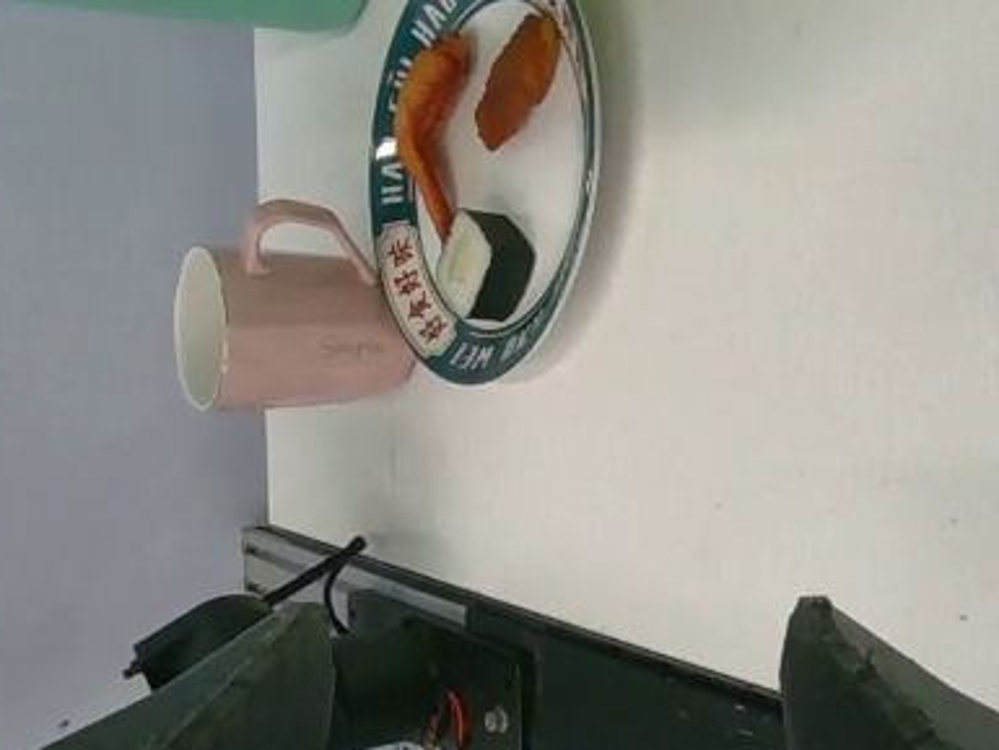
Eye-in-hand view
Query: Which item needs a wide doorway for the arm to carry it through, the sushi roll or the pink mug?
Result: The pink mug
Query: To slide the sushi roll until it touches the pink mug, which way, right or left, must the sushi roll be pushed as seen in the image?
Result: Left
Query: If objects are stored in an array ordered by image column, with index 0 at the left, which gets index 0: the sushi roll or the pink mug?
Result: The pink mug
